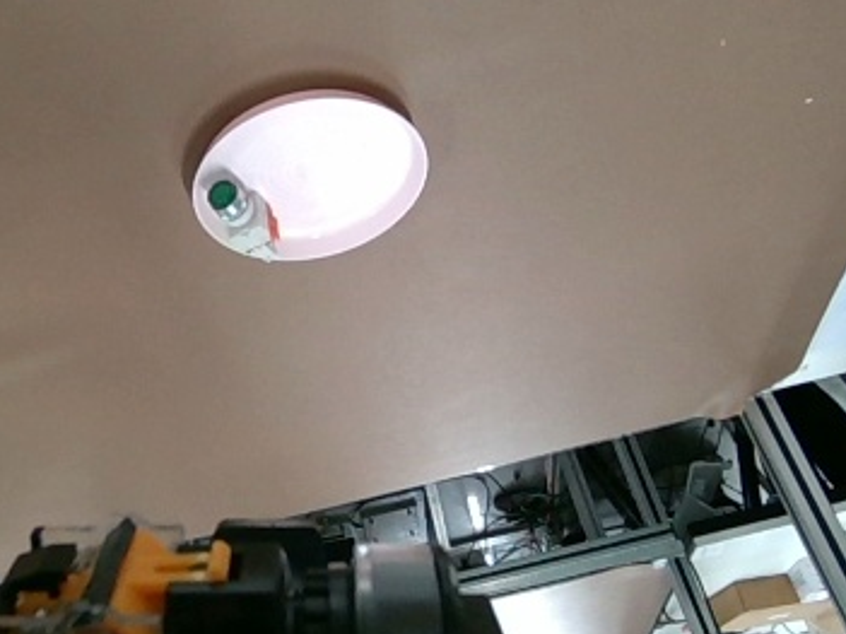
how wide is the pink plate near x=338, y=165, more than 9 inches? no
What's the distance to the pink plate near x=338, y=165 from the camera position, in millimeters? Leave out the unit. 719
